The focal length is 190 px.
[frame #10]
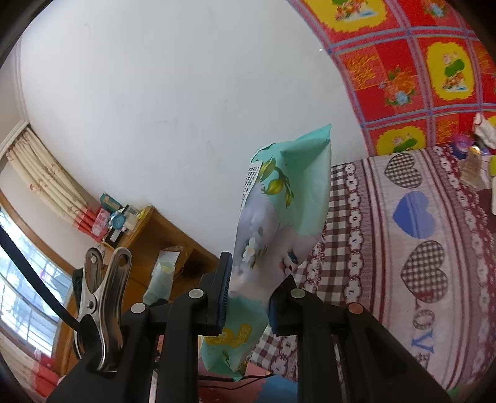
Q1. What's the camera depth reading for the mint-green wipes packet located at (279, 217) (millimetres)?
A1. 86

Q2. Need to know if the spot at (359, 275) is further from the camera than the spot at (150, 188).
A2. nope

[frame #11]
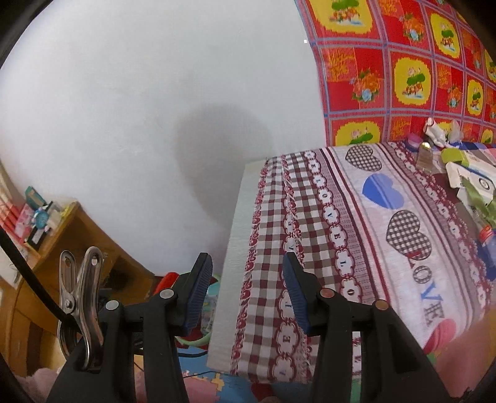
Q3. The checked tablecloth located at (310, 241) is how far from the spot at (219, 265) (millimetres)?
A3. 678

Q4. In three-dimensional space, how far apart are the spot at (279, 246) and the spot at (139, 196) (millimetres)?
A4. 506

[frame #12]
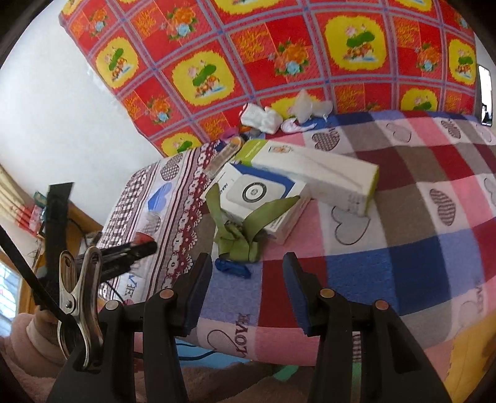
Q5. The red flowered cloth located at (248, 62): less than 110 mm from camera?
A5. nope

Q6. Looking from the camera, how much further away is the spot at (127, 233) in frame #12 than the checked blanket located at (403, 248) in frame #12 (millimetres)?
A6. 214

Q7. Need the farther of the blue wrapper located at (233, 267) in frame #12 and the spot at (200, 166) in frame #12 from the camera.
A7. spot at (200, 166) in frame #12

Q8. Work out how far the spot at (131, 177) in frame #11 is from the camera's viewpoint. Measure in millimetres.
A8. 495

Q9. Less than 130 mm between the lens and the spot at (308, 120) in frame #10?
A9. nope

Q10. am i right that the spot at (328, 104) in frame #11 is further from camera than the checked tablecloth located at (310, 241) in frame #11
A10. yep

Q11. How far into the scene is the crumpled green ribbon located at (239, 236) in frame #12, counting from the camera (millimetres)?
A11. 234

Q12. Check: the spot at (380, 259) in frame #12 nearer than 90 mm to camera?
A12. nope

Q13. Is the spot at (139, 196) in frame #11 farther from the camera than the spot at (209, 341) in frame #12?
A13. yep

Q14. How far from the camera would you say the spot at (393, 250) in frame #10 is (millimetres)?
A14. 200

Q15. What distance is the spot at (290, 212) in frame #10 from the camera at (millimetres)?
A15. 89

